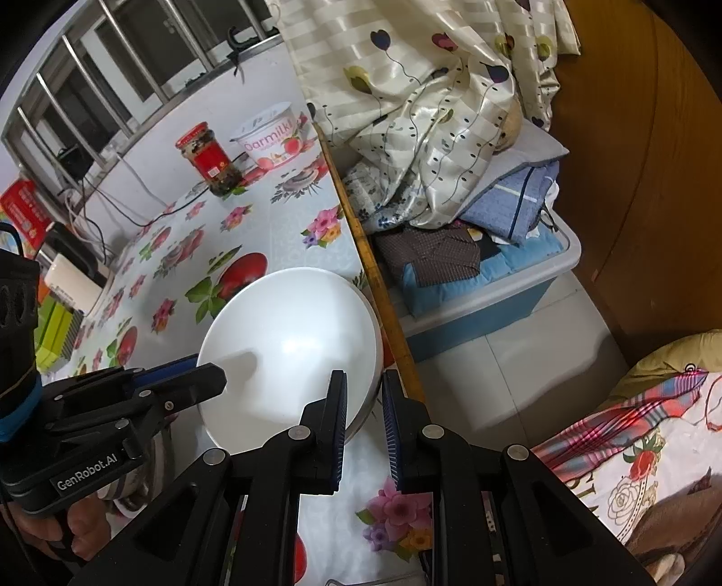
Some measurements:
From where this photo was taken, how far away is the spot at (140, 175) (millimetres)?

roughly 521 mm

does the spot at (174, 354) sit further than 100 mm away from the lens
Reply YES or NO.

YES

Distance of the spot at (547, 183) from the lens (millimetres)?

roughly 444 mm

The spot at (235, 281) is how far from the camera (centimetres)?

roughly 27.2 cm

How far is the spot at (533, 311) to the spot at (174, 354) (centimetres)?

roughly 97.6 cm

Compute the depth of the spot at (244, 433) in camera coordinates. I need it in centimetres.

roughly 13.5 cm

